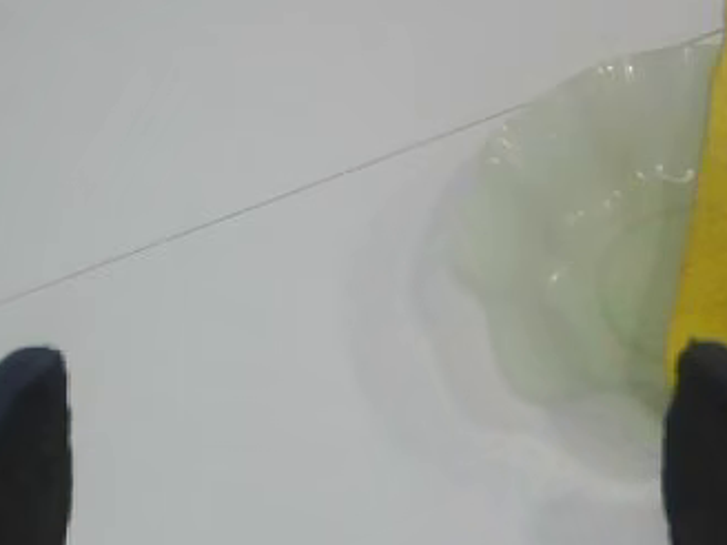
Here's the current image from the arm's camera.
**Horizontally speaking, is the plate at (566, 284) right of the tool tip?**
yes

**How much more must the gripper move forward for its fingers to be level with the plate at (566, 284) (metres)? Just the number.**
0.380

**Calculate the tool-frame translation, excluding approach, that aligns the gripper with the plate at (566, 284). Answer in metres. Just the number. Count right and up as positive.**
(0.105, -0.191)

